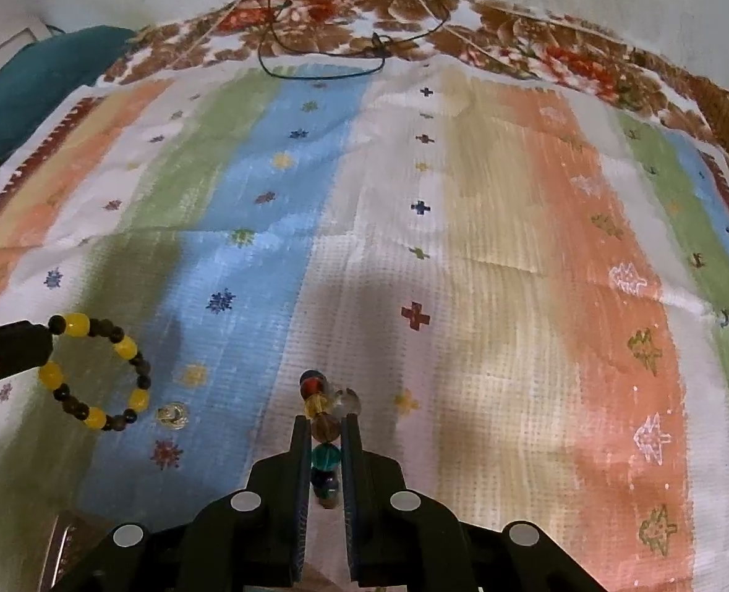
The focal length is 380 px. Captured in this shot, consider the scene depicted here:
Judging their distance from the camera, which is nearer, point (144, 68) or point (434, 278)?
point (434, 278)

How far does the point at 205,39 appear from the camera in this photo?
0.61 meters

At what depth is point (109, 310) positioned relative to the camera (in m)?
0.26

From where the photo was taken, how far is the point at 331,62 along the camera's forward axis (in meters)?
0.52

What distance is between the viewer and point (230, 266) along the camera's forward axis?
27.9 centimetres

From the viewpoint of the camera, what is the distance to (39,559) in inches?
5.22

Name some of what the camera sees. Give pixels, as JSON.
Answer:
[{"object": "yellow-black bracelet", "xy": [98, 374]}]

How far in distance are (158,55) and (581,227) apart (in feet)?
2.69

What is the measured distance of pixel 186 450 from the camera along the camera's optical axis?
19.8cm

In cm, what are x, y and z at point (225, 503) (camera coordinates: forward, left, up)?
(6.9, 3.0, -4.4)

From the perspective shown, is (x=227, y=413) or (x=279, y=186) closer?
(x=227, y=413)

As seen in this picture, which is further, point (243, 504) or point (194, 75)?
point (194, 75)

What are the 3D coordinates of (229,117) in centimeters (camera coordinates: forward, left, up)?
(42.2, 16.3, 23.0)

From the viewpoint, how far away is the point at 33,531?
144mm

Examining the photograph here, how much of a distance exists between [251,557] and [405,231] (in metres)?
0.26

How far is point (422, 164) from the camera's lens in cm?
34.9

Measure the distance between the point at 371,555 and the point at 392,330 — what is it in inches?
7.12

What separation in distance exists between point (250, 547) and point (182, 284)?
0.25 meters
